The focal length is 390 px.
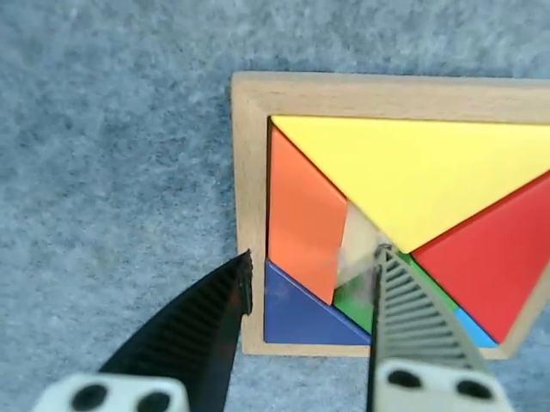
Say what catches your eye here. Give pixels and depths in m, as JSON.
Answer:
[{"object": "yellow triangle", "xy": [420, 166], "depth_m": 0.118}, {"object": "tray", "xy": [248, 172], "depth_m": 0.121}, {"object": "red triangle", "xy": [490, 257], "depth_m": 0.137}, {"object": "dark blue triangle", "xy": [297, 314], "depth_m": 0.157}]

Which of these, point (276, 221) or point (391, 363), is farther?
point (276, 221)

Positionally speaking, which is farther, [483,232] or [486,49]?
[483,232]

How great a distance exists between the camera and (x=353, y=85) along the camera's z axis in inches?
4.11

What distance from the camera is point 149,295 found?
0.163 metres

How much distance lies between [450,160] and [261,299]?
0.278 ft

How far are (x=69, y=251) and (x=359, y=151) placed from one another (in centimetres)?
11.4

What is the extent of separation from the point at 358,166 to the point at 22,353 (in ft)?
0.593

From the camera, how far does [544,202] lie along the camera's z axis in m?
0.125

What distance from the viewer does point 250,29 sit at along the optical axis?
105mm

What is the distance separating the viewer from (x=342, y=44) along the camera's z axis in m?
0.107

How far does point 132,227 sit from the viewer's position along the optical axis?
14.3 cm

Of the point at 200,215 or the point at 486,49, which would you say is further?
the point at 200,215

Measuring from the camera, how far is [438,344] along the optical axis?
85 millimetres

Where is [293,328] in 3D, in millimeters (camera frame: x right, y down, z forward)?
(8, 51, 161)

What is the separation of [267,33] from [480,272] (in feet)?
0.363

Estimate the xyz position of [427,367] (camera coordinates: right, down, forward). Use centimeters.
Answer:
(3.1, 3.2, 7.8)

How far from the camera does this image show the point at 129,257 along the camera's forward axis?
15.1cm
